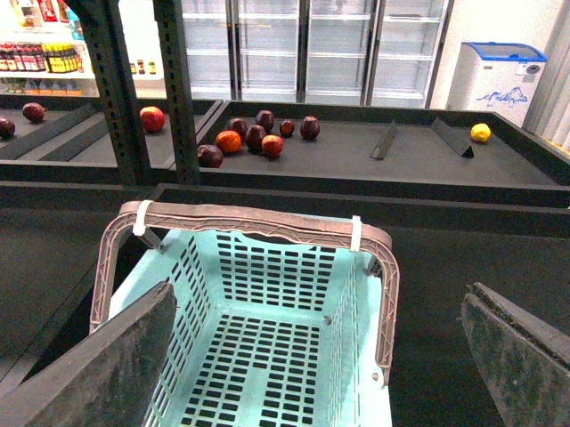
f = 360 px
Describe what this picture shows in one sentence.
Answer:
A pale green shopping basket with a raised brown handle sits in front of dark, mostly empty store display counters holding a few red and yellow fruits, with shelves and a chest freezer behind.
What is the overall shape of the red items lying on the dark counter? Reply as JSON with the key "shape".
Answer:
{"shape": "round"}
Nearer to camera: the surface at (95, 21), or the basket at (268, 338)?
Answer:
The basket at (268, 338) is nearer.
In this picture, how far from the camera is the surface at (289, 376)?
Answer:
Roughly 52.6 cm.
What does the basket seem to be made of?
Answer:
Perforated plastic
